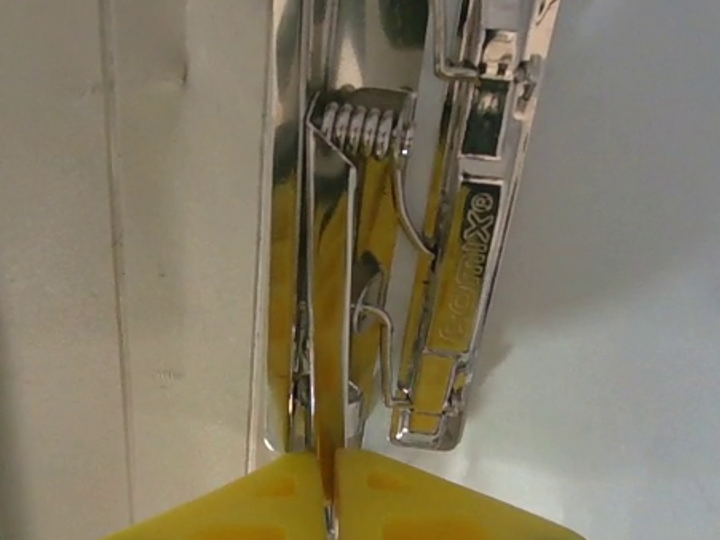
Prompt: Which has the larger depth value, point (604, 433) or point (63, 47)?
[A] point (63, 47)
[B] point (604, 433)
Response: B

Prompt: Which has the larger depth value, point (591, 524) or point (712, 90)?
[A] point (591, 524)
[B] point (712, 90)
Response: A

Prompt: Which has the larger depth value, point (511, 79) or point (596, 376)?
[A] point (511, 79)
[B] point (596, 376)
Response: B

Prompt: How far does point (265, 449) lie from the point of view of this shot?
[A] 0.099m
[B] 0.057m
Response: A

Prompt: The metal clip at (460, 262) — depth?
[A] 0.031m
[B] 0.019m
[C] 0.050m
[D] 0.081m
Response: D

